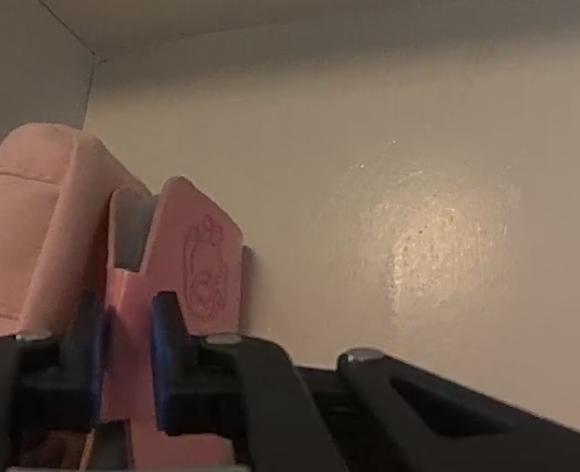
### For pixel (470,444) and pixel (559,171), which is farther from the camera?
pixel (559,171)

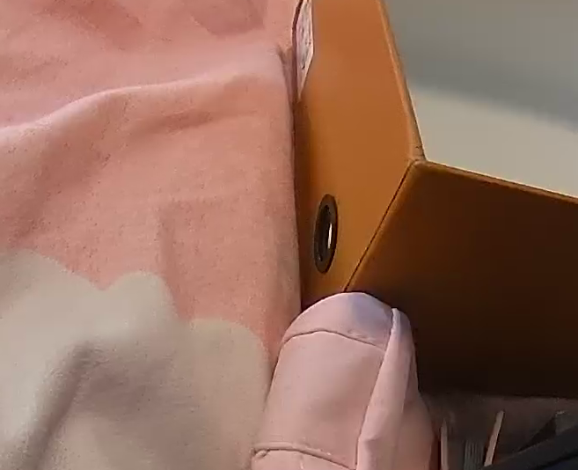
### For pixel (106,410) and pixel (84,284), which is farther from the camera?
pixel (84,284)

